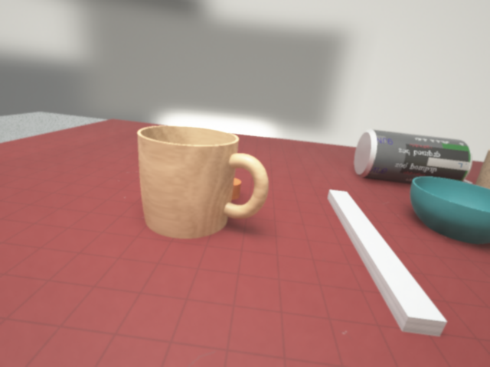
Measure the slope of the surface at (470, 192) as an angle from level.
83 degrees
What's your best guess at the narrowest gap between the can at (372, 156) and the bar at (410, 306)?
8.1cm
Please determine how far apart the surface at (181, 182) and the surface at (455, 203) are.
20.7cm
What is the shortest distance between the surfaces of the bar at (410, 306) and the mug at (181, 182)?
7.4cm
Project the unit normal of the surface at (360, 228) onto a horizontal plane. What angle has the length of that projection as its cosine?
90 degrees
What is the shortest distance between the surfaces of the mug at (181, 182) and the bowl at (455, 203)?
14.3cm
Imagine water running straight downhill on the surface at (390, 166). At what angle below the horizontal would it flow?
80 degrees
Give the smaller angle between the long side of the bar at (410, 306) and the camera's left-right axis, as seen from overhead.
86 degrees
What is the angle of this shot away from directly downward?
70 degrees
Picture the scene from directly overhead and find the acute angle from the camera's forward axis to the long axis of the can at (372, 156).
86 degrees
